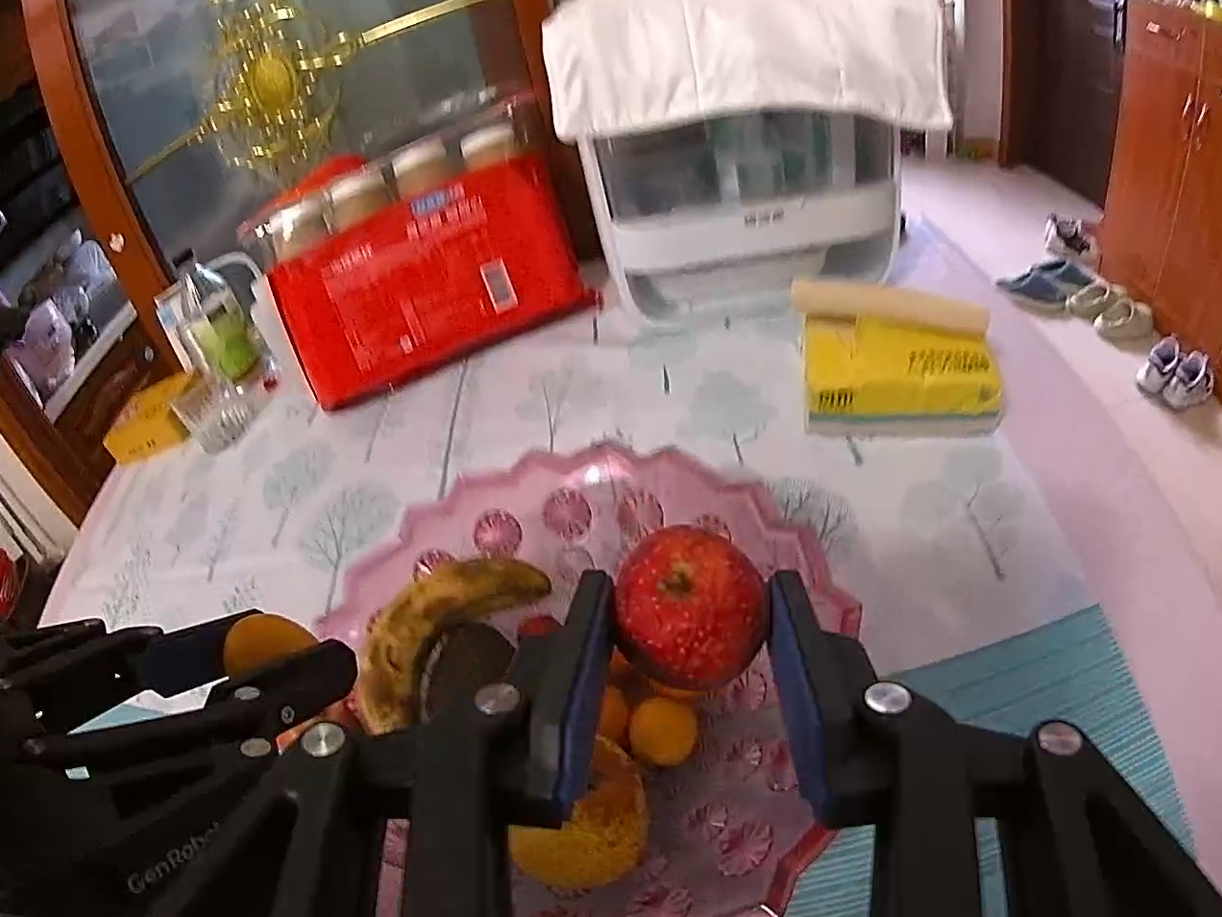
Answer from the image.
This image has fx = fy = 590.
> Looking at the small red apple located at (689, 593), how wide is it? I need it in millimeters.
About 29mm, judging by the image.
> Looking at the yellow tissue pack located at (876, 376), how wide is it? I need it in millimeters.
About 74mm, judging by the image.
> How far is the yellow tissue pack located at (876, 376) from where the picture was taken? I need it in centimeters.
That's 36.1cm.
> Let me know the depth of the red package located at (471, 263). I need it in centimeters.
48.7cm or so.
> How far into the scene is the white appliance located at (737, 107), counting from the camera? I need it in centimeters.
Roughly 34.4cm.
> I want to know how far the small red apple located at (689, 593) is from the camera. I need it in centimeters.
10.5cm.
